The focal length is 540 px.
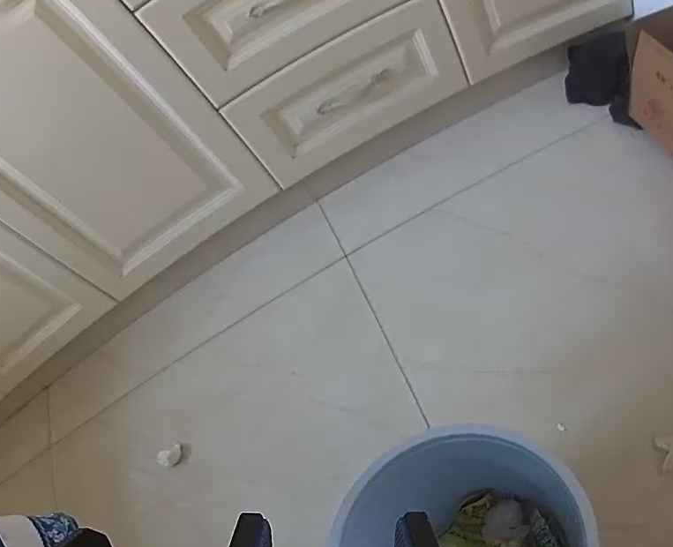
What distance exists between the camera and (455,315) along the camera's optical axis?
0.805 metres

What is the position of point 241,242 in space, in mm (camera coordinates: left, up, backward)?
(185, 64, -1057)

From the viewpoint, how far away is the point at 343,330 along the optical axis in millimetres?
870

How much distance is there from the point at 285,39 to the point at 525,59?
45.8 centimetres

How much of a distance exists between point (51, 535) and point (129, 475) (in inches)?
25.46

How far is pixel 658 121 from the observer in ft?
2.480

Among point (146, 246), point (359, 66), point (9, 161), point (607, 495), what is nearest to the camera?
point (607, 495)

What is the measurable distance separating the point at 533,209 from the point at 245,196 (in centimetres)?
49.4

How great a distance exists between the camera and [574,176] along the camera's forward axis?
0.850m

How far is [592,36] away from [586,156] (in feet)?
0.917

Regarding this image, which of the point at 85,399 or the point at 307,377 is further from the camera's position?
the point at 85,399

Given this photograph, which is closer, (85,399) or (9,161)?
(9,161)

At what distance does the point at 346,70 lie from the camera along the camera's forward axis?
0.844 meters

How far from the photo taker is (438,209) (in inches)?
36.41

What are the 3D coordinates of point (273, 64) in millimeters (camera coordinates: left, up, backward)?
(93, 327, -798)

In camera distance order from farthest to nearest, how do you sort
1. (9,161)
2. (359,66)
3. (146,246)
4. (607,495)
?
(146,246), (359,66), (9,161), (607,495)

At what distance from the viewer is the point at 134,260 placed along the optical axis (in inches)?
38.45

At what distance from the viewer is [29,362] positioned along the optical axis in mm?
1046

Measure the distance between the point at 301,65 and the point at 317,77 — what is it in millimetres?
35

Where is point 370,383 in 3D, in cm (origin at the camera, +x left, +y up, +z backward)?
(-5.0, -16.3, -80.2)

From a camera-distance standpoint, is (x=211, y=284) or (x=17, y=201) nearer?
(x=17, y=201)

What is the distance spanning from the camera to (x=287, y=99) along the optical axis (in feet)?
2.792

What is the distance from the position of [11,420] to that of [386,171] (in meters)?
1.053
